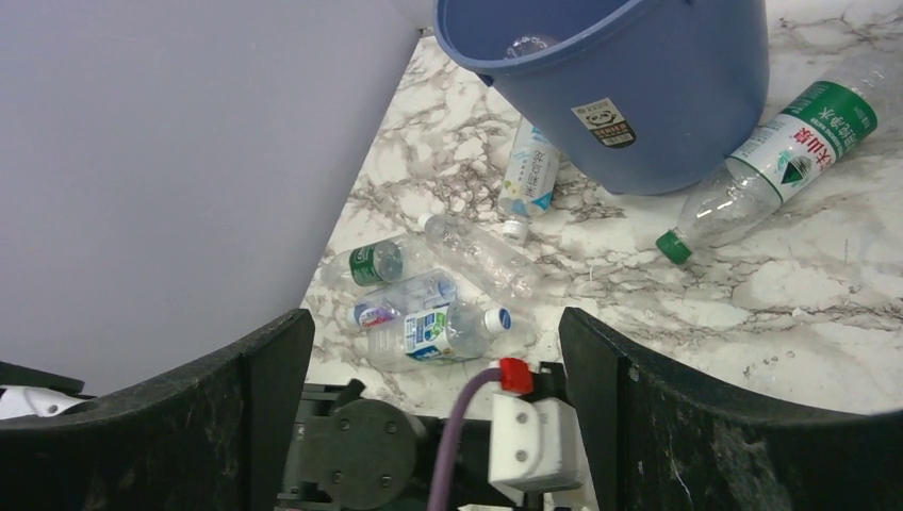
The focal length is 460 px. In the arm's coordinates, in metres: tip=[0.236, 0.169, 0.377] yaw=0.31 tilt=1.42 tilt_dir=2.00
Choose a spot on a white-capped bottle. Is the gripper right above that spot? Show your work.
White-capped bottle: pixel (443, 334)
Going straight down, the gripper lands at: (699, 436)
Offset right in the picture: about -0.234 m
Offset up in the picture: about 0.128 m
Picture right, in the arm's axes = (cos(yaw), sin(yaw)) = (cos(0.31), sin(0.31)) = (0.952, 0.305)
Picture up, in the arm's axes = (-sin(yaw), cos(yaw)) = (-0.305, 0.952)
Move = offset right * picture right + offset up * picture up = -0.234 * (0.952, 0.305) + 0.128 * (-0.305, 0.952) = (-0.262, 0.050) m
New position = tip + move = (0.236, 0.169) + (-0.262, 0.050) = (-0.026, 0.219) m
Distance to move = sqrt((-0.262)^2 + 0.050^2) = 0.267 m
Lined up (within 0.02 m)? 0.267 >= 0.02, so no
